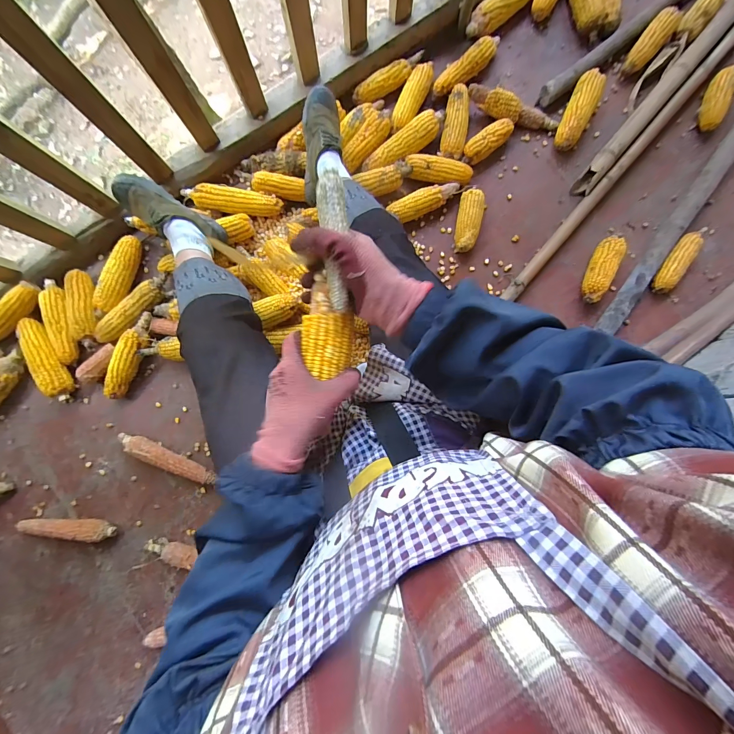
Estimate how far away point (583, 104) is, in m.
0.79
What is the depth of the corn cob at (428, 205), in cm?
80.6
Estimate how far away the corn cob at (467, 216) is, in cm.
80.5
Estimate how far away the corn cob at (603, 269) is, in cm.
77.2
